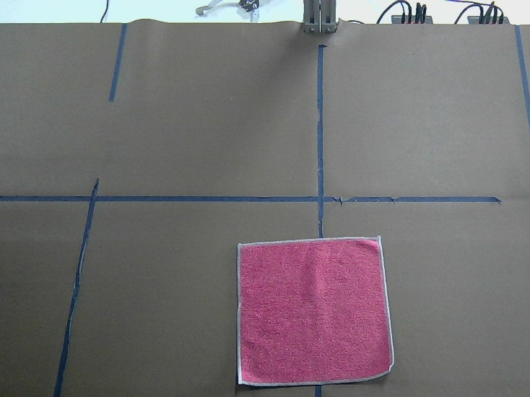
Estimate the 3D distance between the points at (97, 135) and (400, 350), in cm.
67.4
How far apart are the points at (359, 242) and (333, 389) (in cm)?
24.8
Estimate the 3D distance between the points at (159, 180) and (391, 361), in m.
0.516
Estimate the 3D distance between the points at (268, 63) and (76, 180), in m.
0.426
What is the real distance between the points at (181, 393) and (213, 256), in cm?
22.9
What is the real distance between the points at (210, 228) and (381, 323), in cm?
33.7
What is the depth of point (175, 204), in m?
0.893
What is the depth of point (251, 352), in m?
0.795
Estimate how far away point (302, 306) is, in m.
0.823
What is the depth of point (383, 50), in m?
1.020
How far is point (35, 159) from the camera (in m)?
0.925
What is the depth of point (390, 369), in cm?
78.9
